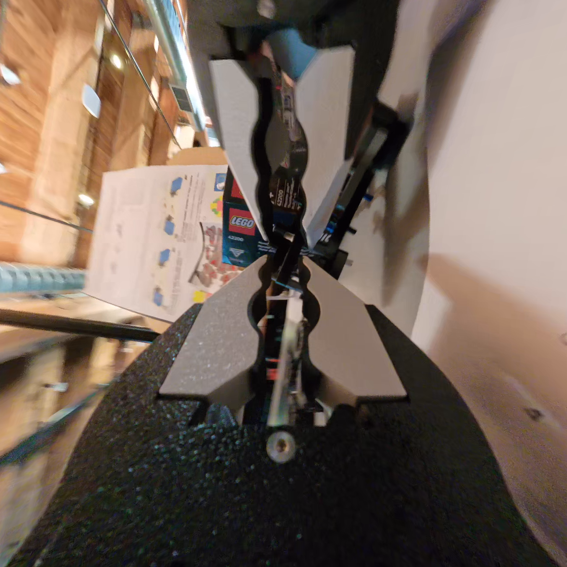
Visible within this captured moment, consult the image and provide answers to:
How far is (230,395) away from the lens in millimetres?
67

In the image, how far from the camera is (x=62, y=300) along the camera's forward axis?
8.668 ft

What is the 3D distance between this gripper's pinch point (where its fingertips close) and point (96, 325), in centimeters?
84.1

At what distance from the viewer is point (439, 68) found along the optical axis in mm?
131

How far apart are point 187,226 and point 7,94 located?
3.63 meters

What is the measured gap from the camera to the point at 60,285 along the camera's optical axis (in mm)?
2332

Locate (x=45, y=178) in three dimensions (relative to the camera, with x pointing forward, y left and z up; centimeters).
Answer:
(272.8, 273.1, 120.7)

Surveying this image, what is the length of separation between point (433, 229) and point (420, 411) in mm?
105

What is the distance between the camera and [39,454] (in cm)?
349.1

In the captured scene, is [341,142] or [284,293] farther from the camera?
[284,293]

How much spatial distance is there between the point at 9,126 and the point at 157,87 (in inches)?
142.89

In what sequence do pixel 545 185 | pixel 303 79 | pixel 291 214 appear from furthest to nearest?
pixel 291 214 → pixel 303 79 → pixel 545 185

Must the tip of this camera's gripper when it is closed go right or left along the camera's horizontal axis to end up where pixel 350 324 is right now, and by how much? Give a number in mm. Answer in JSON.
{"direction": "right", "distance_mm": 24}

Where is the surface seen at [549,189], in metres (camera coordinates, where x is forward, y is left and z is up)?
(0.080, -0.089, 0.032)

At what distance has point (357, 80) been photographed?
99mm

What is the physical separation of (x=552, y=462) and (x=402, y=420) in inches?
2.17

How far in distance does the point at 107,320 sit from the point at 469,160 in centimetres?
450.3

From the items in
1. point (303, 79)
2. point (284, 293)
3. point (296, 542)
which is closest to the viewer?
point (296, 542)

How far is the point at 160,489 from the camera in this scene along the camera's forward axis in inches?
1.73

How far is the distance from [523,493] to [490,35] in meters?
0.18

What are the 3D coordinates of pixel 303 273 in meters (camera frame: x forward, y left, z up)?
(0.121, -0.010, 0.005)

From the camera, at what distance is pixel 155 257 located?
1.463 feet

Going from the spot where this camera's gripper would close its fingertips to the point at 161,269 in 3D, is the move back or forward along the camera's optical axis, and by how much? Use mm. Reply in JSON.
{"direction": "forward", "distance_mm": 286}

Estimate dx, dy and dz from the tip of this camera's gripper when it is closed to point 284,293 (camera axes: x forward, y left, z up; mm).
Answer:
(349, -2, -36)

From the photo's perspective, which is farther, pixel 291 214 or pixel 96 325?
pixel 96 325

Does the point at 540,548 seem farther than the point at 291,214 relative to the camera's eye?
No

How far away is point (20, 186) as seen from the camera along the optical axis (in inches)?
102.09
